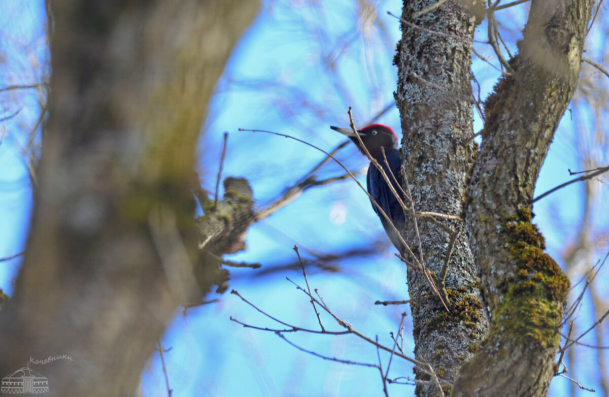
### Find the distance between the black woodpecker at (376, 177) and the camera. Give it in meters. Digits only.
1.85

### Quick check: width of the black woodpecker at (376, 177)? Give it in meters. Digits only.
0.10

